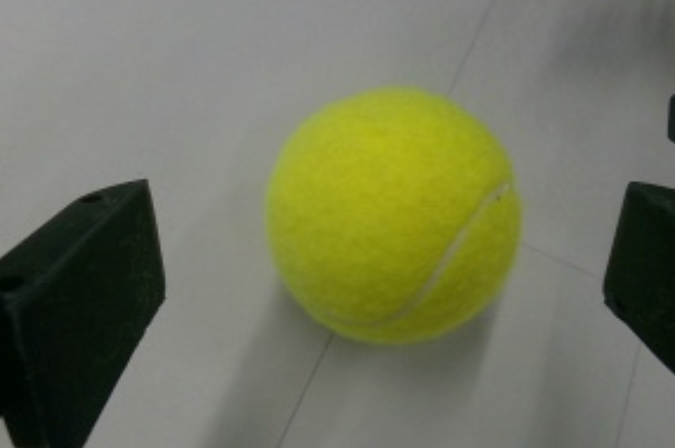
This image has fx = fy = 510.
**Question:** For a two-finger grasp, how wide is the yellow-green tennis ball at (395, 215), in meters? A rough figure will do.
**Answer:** ~0.06 m

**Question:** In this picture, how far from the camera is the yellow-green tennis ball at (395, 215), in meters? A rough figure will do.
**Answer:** ~0.11 m

